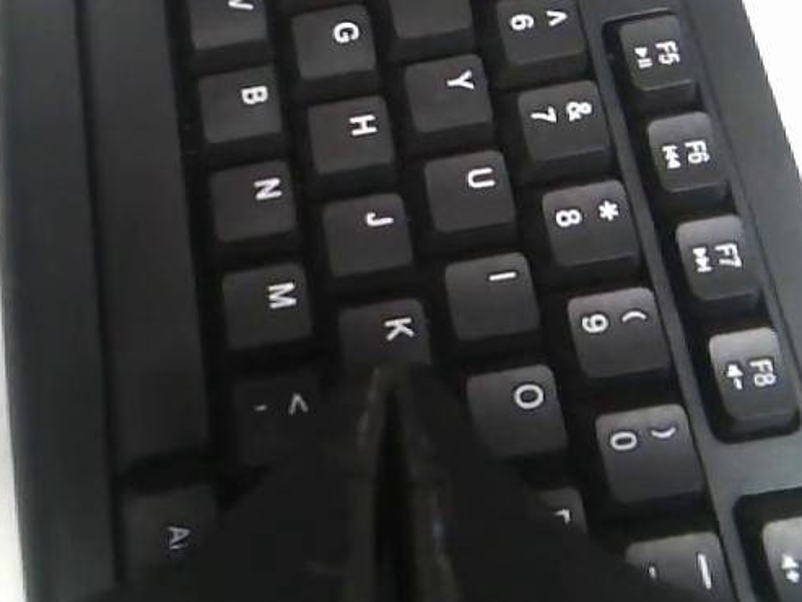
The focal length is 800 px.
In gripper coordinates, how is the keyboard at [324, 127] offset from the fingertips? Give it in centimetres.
1.1 cm left / 4.2 cm up / 4.3 cm forward
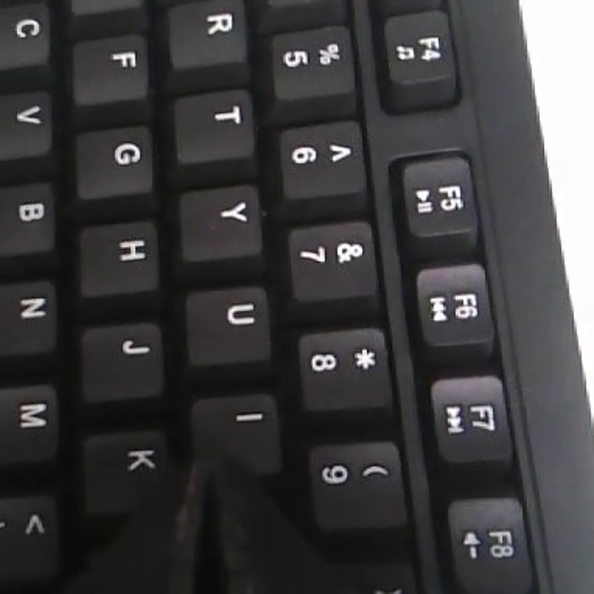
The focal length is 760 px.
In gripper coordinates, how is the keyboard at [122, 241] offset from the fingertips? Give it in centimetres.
1.5 cm left / 4.2 cm up / 3.6 cm forward
